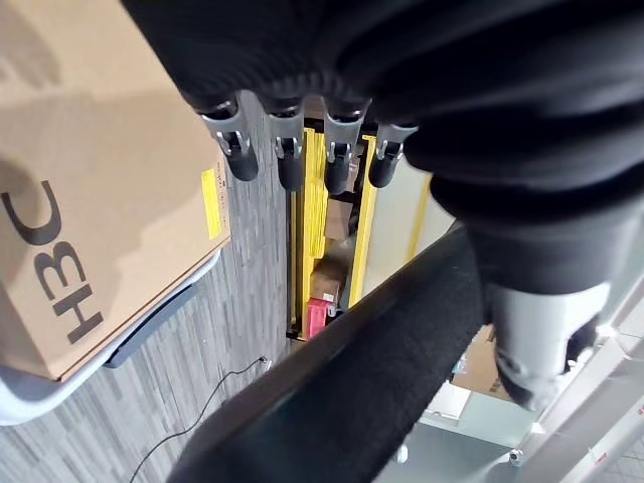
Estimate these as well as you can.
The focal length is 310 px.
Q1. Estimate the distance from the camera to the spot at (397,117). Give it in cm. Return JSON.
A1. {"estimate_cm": 6.5}

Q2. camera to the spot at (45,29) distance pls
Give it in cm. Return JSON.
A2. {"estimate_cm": 24.2}

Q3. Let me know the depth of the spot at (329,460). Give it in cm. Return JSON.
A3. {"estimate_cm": 6.2}

